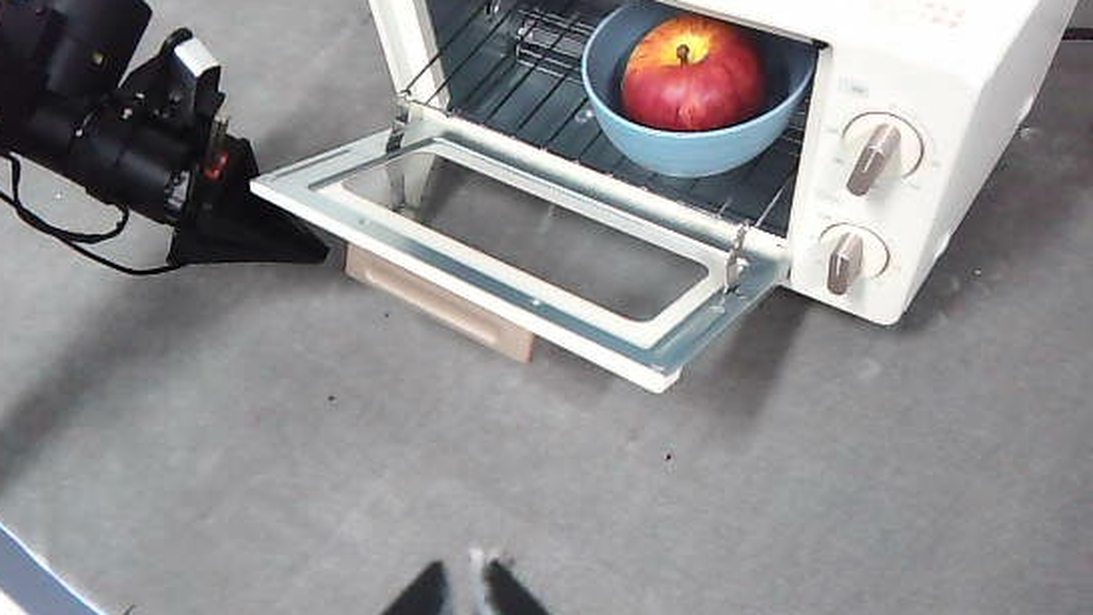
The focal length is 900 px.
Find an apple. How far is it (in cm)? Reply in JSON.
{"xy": [695, 71], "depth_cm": 46.5}
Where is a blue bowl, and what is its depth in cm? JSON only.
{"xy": [667, 151], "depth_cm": 47.5}
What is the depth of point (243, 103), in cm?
75.8
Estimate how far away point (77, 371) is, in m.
0.633
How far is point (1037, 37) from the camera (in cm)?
43.4
